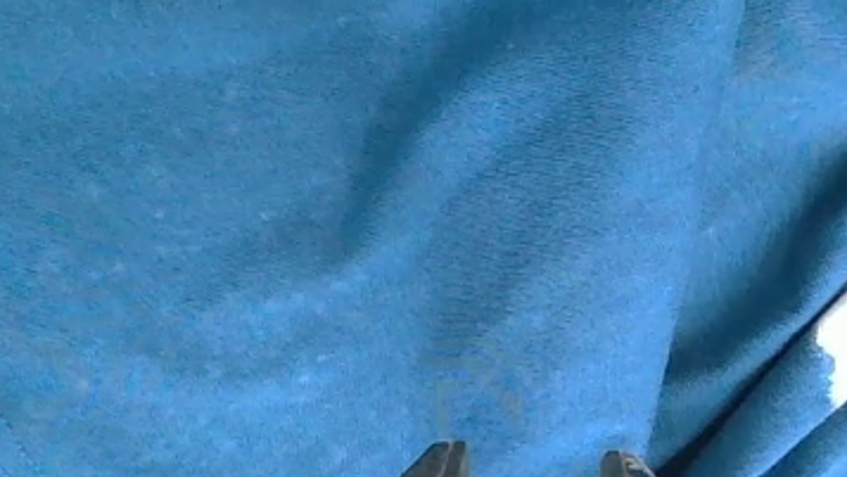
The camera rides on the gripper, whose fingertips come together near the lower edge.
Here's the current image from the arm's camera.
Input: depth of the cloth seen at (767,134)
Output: 19.8 centimeters
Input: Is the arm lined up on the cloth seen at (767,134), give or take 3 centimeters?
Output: No
